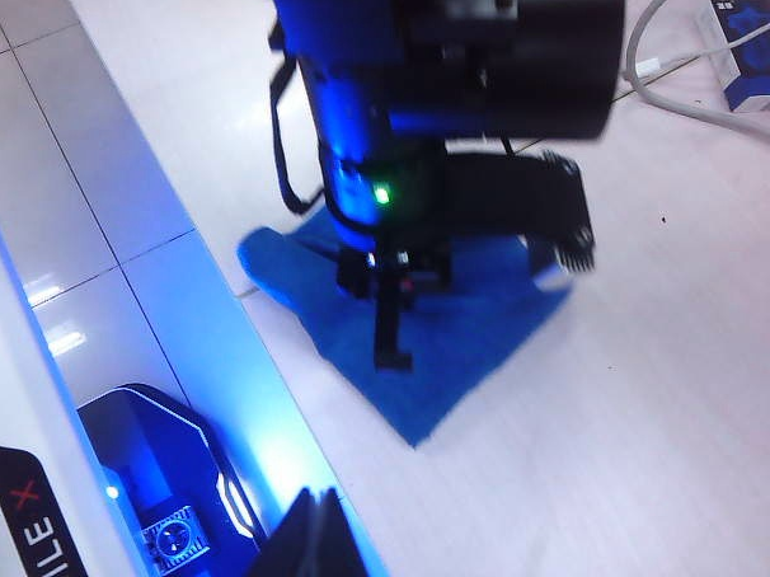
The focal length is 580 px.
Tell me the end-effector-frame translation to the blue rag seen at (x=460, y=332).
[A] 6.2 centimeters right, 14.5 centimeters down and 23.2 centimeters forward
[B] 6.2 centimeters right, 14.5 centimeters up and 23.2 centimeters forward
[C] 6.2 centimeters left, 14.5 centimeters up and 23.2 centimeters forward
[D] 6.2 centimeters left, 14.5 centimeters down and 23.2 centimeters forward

A

